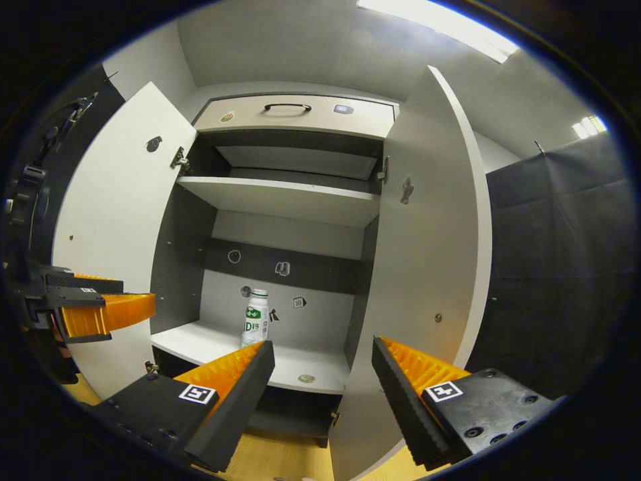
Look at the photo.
Prompt: Depth estimate for point (322, 119), please.
Response: Approximately 44.6 cm.

Prompt: 10 cm: is point (419, 191) farther than that from the camera? Yes or no?
Response: Yes.

Prompt: Next, the distance between point (322, 119) and point (235, 115).
Response: Approximately 24.1 cm.

Prompt: is point (262, 97) closer than 81 cm to the camera
Yes or no?
Response: Yes.

Prompt: Distance of point (226, 232) relative to point (262, 97)?
Response: Approximately 51.0 cm.

Prompt: Please determine how far apart point (225, 397) and point (419, 191) are.
Response: Approximately 26.7 cm.

